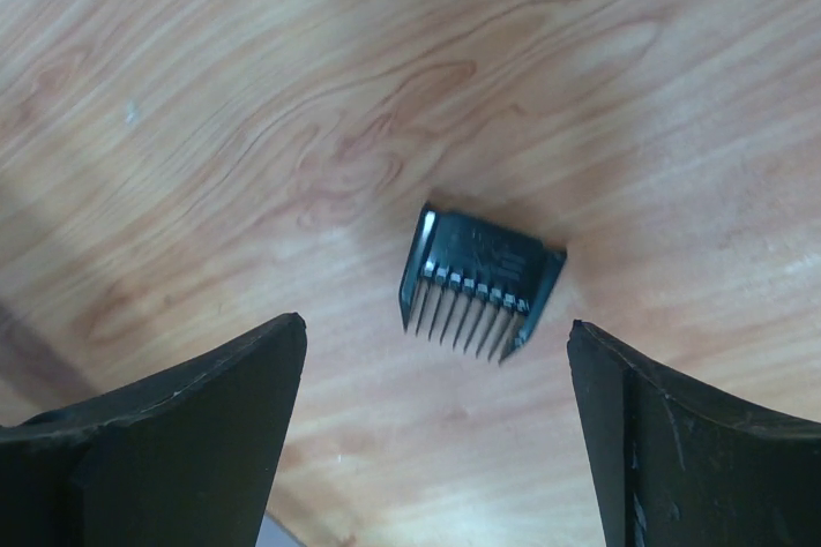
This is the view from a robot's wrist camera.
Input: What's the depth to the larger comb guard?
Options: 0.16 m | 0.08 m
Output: 0.16 m
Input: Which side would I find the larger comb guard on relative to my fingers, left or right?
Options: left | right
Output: right
